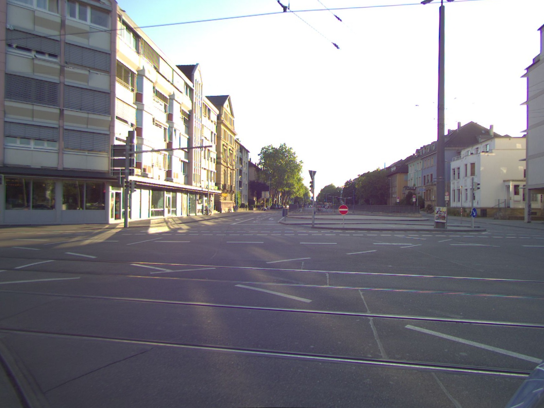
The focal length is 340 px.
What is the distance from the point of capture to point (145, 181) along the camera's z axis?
30.2m

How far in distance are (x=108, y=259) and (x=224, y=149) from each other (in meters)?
55.1

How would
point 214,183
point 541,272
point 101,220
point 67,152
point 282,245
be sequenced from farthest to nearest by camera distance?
point 214,183 > point 101,220 > point 67,152 > point 282,245 > point 541,272

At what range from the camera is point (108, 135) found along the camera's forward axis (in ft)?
84.4

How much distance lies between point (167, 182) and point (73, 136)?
10999mm

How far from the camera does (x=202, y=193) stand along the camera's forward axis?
49772 millimetres

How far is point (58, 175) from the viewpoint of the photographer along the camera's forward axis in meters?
24.1

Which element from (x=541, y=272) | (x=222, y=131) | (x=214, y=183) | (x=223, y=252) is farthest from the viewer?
(x=222, y=131)

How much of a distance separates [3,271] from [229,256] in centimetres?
497

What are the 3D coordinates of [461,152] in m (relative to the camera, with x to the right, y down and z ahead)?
(37.43, -9.75, 66.21)

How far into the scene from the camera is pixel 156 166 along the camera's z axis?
3200 cm

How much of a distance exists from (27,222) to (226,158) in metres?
42.8

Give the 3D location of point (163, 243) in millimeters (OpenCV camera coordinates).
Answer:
(-4005, 1402, 12558)

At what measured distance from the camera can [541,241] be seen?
14.2 metres

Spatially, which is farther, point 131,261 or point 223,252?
point 223,252

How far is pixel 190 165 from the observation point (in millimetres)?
43057

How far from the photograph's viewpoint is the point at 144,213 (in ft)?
106

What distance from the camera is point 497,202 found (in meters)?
48.3

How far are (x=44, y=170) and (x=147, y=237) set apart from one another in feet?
43.6

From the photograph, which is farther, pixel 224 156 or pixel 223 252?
pixel 224 156

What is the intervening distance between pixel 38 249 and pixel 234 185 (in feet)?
190

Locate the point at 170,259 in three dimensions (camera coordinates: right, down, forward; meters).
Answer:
(-2.69, 1.41, 8.99)

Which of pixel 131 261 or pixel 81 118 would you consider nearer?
pixel 131 261
